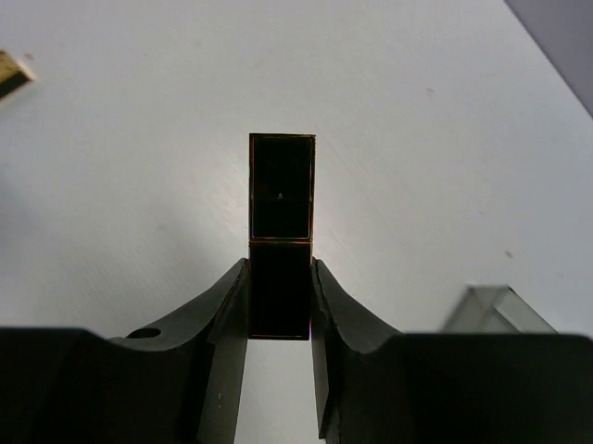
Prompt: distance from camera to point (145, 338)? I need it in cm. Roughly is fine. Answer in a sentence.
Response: Point (145, 338) is at a depth of 7 cm.

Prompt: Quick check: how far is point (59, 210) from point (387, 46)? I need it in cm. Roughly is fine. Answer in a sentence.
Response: Point (59, 210) and point (387, 46) are 38 cm apart.

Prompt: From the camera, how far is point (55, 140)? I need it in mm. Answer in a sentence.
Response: Relative to the camera, point (55, 140) sits at a depth of 327 mm.

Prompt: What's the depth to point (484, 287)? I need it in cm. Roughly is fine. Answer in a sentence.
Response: The camera sees point (484, 287) at a depth of 40 cm.

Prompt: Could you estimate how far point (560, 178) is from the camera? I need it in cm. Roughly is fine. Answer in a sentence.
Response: In this image, the depth of point (560, 178) is roughly 43 cm.

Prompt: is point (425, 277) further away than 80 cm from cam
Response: Nope.

